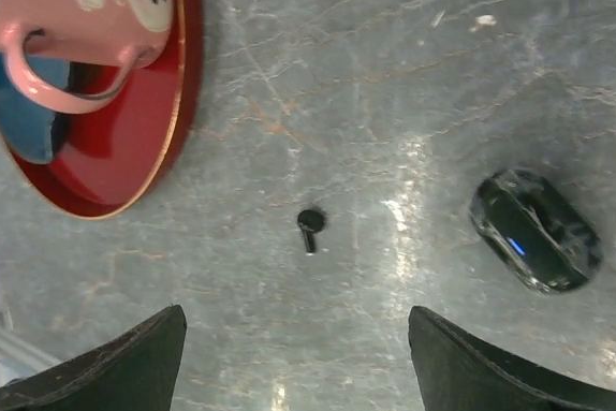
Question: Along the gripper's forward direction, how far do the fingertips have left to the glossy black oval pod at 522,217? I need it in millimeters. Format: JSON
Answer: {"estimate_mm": 57}

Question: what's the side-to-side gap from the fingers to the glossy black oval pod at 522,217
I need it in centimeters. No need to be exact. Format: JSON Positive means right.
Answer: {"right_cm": 10}

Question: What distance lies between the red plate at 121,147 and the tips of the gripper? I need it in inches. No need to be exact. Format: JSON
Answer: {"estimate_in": 11}

